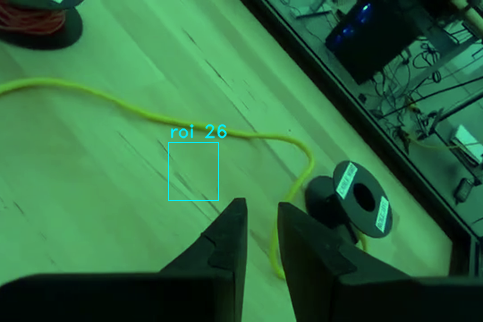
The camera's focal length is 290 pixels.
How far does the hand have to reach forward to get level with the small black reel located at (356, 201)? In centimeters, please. 10.6
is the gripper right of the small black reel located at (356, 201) no
